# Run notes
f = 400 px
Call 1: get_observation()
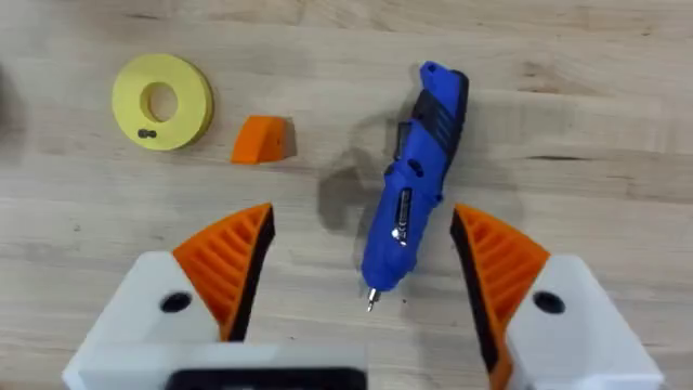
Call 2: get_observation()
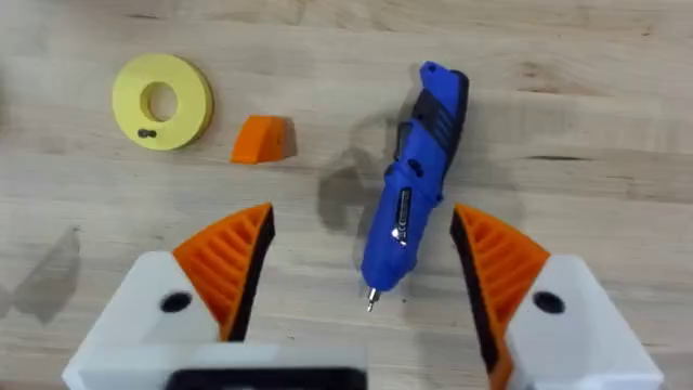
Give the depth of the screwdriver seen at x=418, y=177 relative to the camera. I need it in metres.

Around 0.339m

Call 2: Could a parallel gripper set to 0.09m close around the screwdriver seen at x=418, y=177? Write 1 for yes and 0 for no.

1

